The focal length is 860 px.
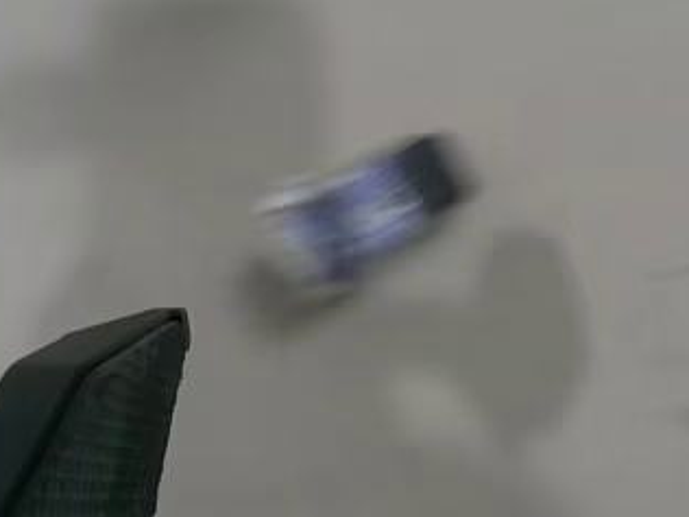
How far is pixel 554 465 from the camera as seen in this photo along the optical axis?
7.12 inches

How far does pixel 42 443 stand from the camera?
6.9 centimetres

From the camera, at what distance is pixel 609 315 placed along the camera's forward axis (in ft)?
0.606

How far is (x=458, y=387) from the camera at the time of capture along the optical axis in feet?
0.634

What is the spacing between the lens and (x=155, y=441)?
95 millimetres
